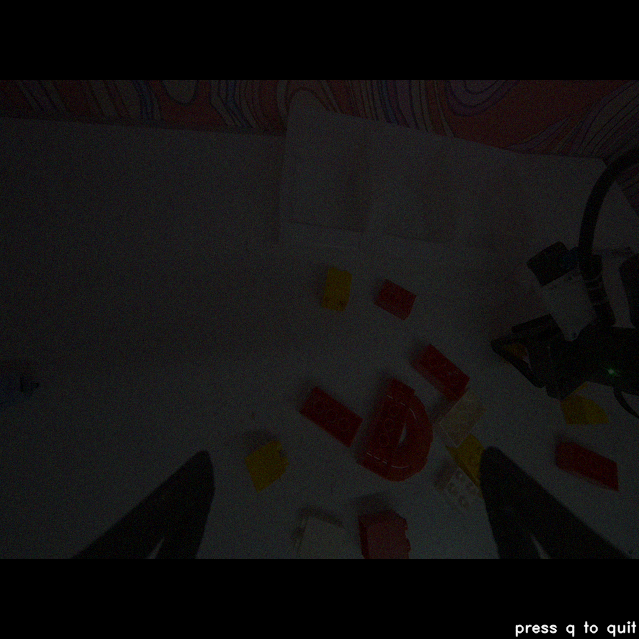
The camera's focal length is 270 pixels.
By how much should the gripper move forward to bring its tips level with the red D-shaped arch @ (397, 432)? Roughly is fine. 15 cm.
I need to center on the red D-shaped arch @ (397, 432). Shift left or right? Right.
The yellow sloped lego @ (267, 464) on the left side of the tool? Yes.
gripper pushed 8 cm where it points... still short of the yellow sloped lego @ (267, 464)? Yes.
